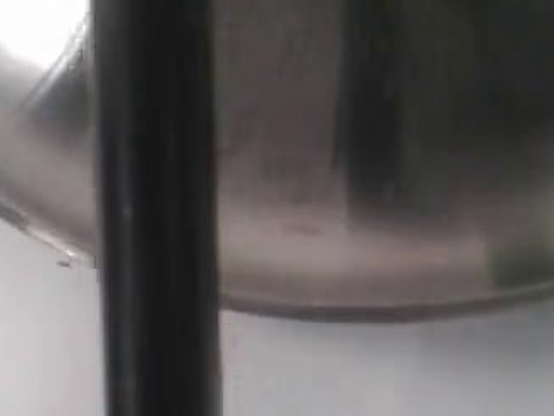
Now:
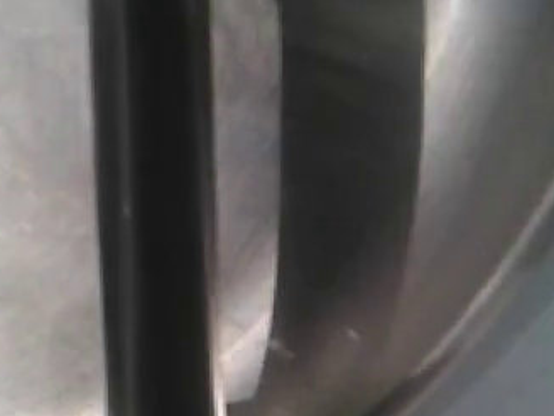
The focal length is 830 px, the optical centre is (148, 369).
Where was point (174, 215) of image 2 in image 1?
moved
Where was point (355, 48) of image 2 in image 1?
out of view
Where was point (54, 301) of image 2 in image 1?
out of view
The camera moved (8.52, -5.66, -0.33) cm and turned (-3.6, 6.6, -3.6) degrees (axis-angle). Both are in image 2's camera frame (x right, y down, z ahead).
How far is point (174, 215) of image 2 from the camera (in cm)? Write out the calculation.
In image 1: it moved, so can't triangulate
Estimated depth ≈ 9.9 cm
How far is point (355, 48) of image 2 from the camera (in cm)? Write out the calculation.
In image 1: out of view, so can't triangulate
Estimated depth ≈ 11.0 cm
